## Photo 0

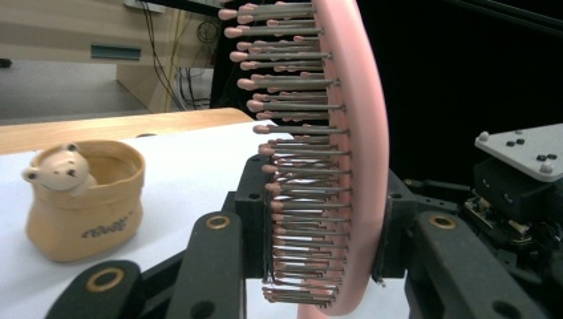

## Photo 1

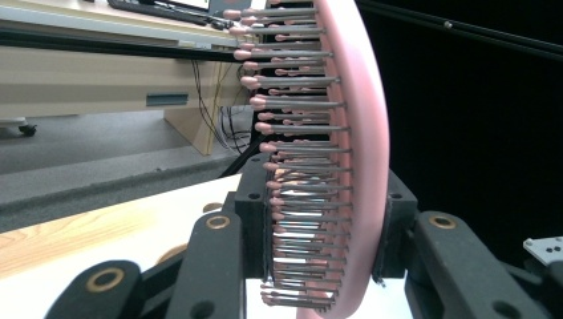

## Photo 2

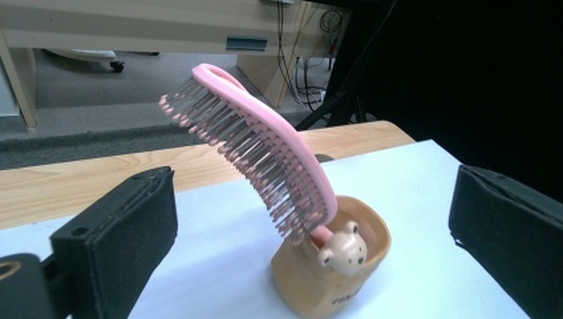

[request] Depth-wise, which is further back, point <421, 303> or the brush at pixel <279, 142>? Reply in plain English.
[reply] Of point <421, 303> and the brush at pixel <279, 142>, the one sitting further away is point <421, 303>.
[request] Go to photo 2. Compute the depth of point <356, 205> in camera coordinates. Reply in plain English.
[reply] Point <356, 205> has a depth from the camera of 25.3cm.
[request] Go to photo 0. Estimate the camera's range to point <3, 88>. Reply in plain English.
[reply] Along the camera's viewing axis, point <3, 88> is 142.7cm out.
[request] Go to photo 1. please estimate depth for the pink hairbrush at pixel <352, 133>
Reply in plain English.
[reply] Seen from the camera, the pink hairbrush at pixel <352, 133> lies at a depth of 7.0cm.
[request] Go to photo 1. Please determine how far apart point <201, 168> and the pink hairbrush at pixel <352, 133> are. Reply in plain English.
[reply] The pink hairbrush at pixel <352, 133> lies at a distance from point <201, 168> of about 167.9cm.
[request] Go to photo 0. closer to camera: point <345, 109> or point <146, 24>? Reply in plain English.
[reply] When point <345, 109> and point <146, 24> are compared by distance to the camera, the closer is point <345, 109>.
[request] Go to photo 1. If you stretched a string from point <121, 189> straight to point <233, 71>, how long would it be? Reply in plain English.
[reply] The distance from point <121, 189> to point <233, 71> is 85.6cm.
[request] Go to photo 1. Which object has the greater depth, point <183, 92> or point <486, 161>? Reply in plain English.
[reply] Comparing point <486, 161> and point <183, 92>, the more distant object is point <183, 92>.
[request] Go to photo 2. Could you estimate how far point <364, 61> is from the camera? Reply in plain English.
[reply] The distance from the camera to point <364, 61> is 135.4cm.
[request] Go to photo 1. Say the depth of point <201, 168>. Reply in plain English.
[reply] From where the picture was taken, point <201, 168> is about 167.6cm away.
